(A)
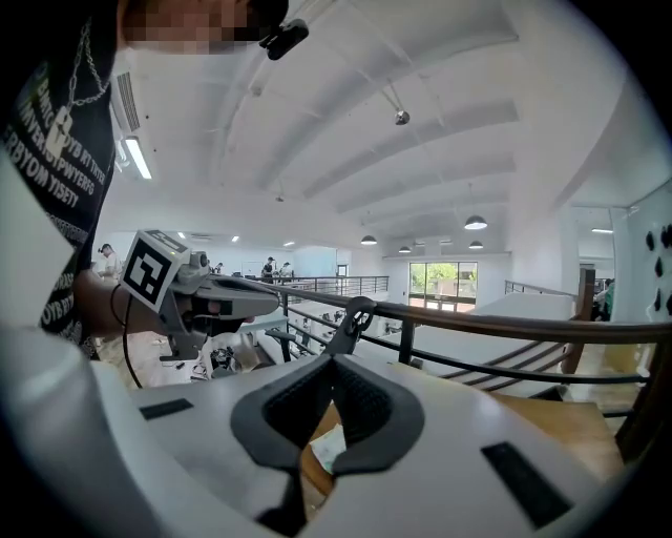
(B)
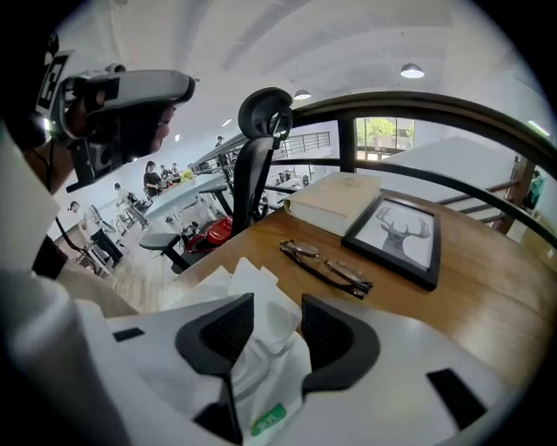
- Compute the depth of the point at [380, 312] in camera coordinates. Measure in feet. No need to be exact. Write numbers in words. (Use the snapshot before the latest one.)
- three feet
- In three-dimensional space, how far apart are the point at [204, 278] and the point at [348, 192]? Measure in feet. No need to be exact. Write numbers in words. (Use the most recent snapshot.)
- one foot
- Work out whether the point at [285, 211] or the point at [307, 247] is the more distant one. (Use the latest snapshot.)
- the point at [285, 211]
